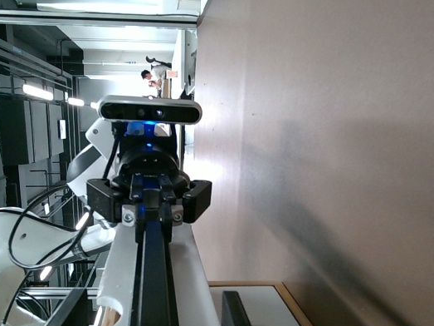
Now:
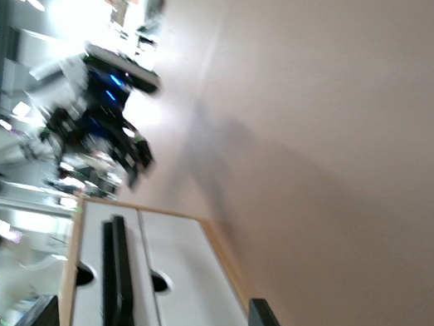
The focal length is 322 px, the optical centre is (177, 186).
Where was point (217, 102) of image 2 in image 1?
[261, 134]
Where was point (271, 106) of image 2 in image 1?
[326, 113]
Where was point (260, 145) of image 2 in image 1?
[327, 168]
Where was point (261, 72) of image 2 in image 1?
[301, 78]
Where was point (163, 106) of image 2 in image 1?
[213, 158]
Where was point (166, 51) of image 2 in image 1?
[204, 104]
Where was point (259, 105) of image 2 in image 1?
[309, 117]
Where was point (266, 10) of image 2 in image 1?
[286, 9]
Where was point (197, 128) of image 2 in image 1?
[248, 170]
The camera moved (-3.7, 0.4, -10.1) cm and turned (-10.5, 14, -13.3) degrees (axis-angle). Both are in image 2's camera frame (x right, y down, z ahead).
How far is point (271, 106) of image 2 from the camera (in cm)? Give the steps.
In image 1: (326, 113)
Lens distortion: small
Without the rotation = (326, 113) rotated by (10.5, -14, 13.3) degrees = (262, 84)
Disparity in y = 84 - 106 = -22 px
Pixels from centre = 84 - 186 = -102 px
Depth = (focal length * move down - pixels from centre * move ahead) / disparity = (322 * 0.4 - (-102) * (-10.1)) / (-22) = (128.8 - 1030.2) / (-22) = -901.4 / (-22) = 41.0 cm
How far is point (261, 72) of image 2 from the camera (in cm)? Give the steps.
In image 1: (301, 78)
Lens distortion: small
Without the rotation = (301, 78) rotated by (10.5, -14, 13.3) degrees = (251, 42)
Disparity in y = 42 - 72 = -30 px
Pixels from centre = 42 - 186 = -144 px
Depth = (focal length * move down - pixels from centre * move ahead) / disparity = (322 * 0.4 - (-144) * (-10.1)) / (-30) = (128.8 - 1454.4) / (-30) = -1325.6 / (-30) = 44.2 cm
